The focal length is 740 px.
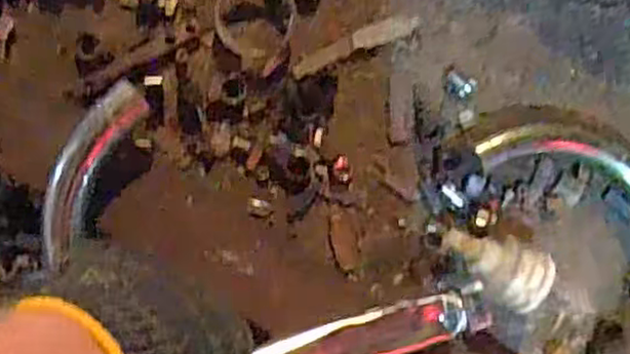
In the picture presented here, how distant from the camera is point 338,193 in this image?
0.46 metres

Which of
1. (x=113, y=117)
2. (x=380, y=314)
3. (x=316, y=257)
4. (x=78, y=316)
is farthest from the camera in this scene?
(x=316, y=257)

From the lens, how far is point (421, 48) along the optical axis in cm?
47.2

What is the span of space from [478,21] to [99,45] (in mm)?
234

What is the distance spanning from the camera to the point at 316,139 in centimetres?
45.7

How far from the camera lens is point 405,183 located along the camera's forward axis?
47.2 cm

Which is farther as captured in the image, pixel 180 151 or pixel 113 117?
pixel 180 151

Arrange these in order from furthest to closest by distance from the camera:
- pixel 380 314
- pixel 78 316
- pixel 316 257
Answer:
pixel 316 257 → pixel 380 314 → pixel 78 316

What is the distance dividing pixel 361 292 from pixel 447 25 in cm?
17.5

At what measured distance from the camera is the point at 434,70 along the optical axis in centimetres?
47.4

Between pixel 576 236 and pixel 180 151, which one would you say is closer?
pixel 180 151

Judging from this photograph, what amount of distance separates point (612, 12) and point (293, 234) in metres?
0.24

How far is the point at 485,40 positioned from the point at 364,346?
20.7cm

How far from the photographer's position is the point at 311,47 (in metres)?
0.46

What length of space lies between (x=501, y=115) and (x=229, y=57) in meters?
0.18

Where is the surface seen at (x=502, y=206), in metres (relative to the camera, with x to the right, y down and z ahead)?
(0.119, 0.019, 0.486)

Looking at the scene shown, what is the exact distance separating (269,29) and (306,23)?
23 millimetres

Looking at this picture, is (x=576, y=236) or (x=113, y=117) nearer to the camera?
(x=113, y=117)

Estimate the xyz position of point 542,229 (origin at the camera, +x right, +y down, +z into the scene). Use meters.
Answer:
(0.145, 0.034, 0.492)

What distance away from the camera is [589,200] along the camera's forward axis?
1.633ft

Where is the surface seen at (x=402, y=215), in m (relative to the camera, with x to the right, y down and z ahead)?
(0.055, 0.025, 0.471)

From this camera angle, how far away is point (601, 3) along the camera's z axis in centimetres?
49.0

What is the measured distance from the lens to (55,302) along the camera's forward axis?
0.976 ft
